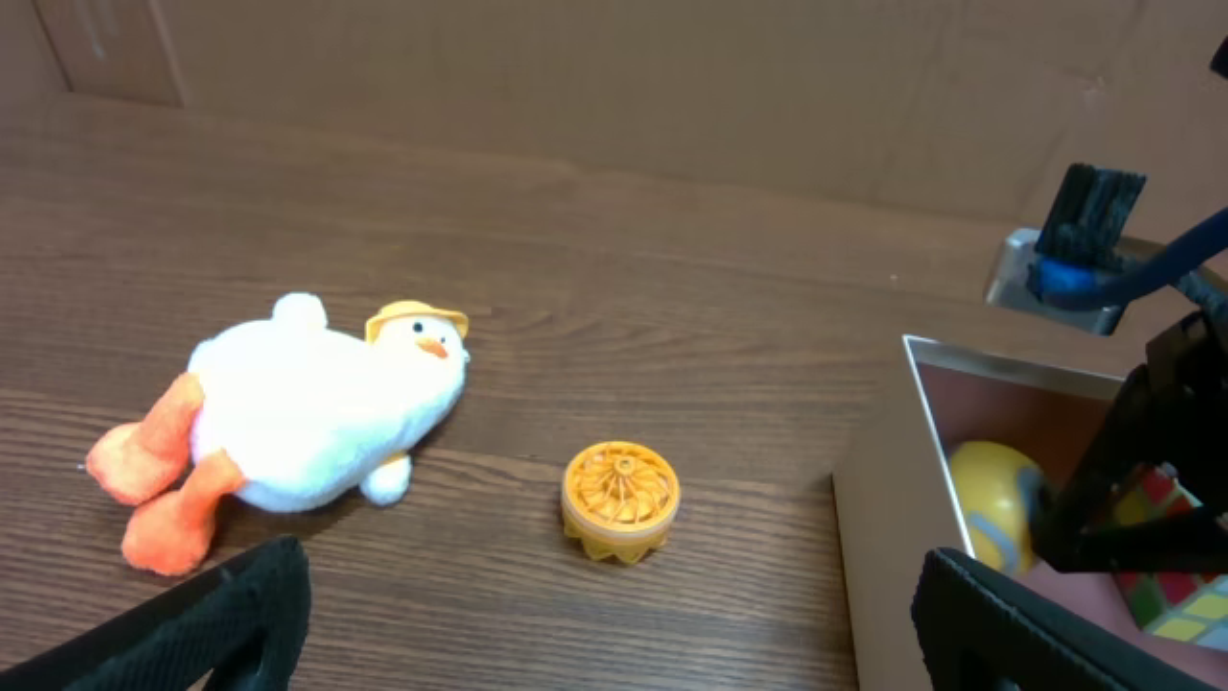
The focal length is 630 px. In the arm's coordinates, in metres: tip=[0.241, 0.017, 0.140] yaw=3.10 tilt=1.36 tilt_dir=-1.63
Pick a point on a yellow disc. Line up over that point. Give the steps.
Yellow disc: pixel (620, 480)
Spot straight below the gripper: below the picture
Error right in the picture ~ 0.019 m
Error up in the picture ~ 0.126 m
Picture right, in the arm's axes = (cos(yaw), sin(yaw)) = (cos(3.10), sin(3.10)) = (-0.999, 0.042)
Picture up, in the arm's axes = (-sin(yaw), cos(yaw)) = (-0.042, -0.999)
Move = error right * picture right + error up * picture up = 0.019 * (-0.999, 0.042) + 0.126 * (-0.042, -0.999) = (-0.024, -0.125) m
Goal = tip + move = (0.241, 0.017) + (-0.024, -0.125) = (0.217, -0.108) m
Length of the move = sqrt((-0.024)**2 + (-0.125)**2) = 0.127 m
Lined up before moving (within 0.02 m)? 0.127 >= 0.02, so no
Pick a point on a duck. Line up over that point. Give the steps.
Duck: pixel (300, 405)
Spot straight below the gripper: below the picture
Error right in the picture ~ -0.109 m
Error up in the picture ~ 0.117 m
Picture right, in the arm's axes = (cos(yaw), sin(yaw)) = (cos(3.10), sin(3.10)) = (-0.999, 0.042)
Picture up, in the arm's axes = (-sin(yaw), cos(yaw)) = (-0.042, -0.999)
Move = error right * picture right + error up * picture up = -0.109 * (-0.999, 0.042) + 0.117 * (-0.042, -0.999) = (0.104, -0.121) m
Goal = tip + move = (0.241, 0.017) + (0.104, -0.121) = (0.345, -0.104) m
Length of the move = sqrt(0.104**2 + (-0.121)**2) = 0.160 m
Lined up before moving (within 0.02 m)? 0.160 >= 0.02, so no
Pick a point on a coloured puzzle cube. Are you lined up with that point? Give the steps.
Coloured puzzle cube: pixel (1175, 601)
Spot straight below the gripper: below the picture
Error right in the picture ~ 0.253 m
Error up in the picture ~ 0.086 m
Picture right, in the arm's axes = (cos(yaw), sin(yaw)) = (cos(3.10), sin(3.10)) = (-0.999, 0.042)
Picture up, in the arm's axes = (-sin(yaw), cos(yaw)) = (-0.042, -0.999)
Move = error right * picture right + error up * picture up = 0.253 * (-0.999, 0.042) + 0.086 * (-0.042, -0.999) = (-0.256, -0.075) m
Goal = tip + move = (0.241, 0.017) + (-0.256, -0.075) = (-0.015, -0.058) m
Length of the move = sqrt((-0.256)**2 + (-0.075)**2) = 0.267 m
Lined up (within 0.02 m)? 0.267 >= 0.02, so no
